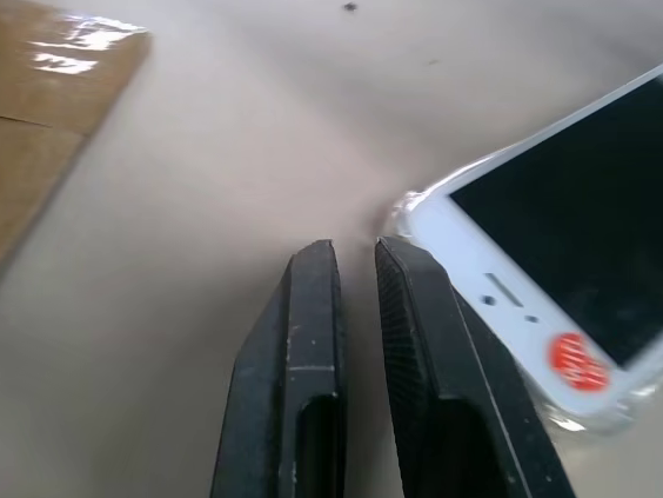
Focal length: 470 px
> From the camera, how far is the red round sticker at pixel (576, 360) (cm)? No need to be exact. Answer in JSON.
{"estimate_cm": 10}
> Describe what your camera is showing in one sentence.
My dark gripper fingers are over a pale surface, with a white phone in a clear cover on the right and the corner of a brown, partly shiny item at the upper left.
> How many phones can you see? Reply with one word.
One
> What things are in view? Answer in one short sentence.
I can see a white phone in a clear case with a red round sticker, part of a brown cardboard-like item with shiny tape, and my two black gripper fingers.
